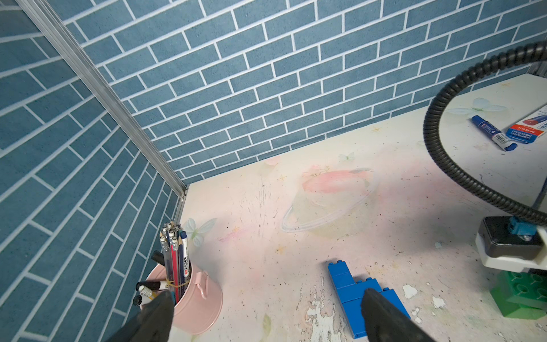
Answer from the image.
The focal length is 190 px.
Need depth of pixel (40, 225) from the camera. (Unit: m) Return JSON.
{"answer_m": 0.318}

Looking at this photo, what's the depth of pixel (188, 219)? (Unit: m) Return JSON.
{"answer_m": 0.567}

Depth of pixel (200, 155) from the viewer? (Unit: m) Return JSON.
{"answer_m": 0.658}

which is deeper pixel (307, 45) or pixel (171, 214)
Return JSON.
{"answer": "pixel (171, 214)"}

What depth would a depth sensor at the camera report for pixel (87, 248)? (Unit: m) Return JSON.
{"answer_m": 0.379}

